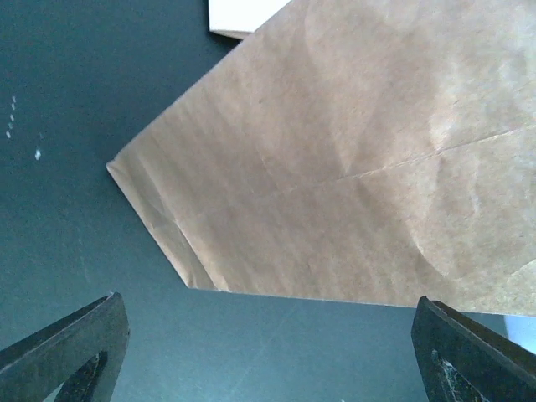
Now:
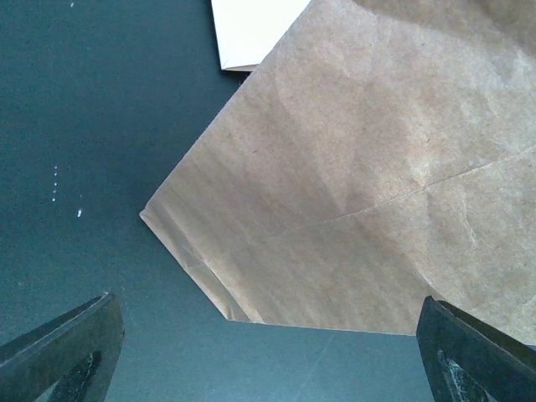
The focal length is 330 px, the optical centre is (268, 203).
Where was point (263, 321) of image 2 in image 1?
[229, 289]
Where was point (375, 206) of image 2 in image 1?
[383, 168]
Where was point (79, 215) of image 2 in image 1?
[37, 157]
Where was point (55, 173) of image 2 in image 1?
[13, 107]
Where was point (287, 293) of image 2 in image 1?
[263, 259]
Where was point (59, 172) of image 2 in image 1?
[17, 107]
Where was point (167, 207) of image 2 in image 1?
[143, 158]
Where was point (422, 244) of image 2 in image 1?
[423, 210]
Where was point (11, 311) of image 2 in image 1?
out of view
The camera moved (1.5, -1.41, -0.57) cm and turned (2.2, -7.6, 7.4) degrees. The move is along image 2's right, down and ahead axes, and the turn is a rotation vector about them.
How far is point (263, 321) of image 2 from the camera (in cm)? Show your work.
In image 1: (229, 289)
Lens distortion: small
With the camera's turn undone = (229, 289) rotated by (-2.2, 7.6, -7.4) degrees = (285, 304)
Disparity in x = 285 - 263 = 22 px
Pixels from centre = 285 - 268 = 17 px
Depth = (focal length * move right - pixels from centre * move ahead) / disparity = (330 * 1.5 - 17 * (-0.57)) / 22 = (495 - (-9.69)) / 22 = 504.69 / 22 = 22.9 cm
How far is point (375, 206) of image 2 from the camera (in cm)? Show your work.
In image 1: (383, 168)
Lens distortion: small
With the camera's turn undone = (383, 168) rotated by (-2.2, 7.6, -7.4) degrees = (429, 161)
Disparity in x = 429 - 375 = 54 px
Pixels from centre = 429 - 268 = 161 px
Depth = (focal length * move right - pixels from centre * move ahead) / disparity = (330 * 1.5 - 161 * (-0.57)) / 54 = (495 - (-91.77)) / 54 = 586.77 / 54 = 10.9 cm
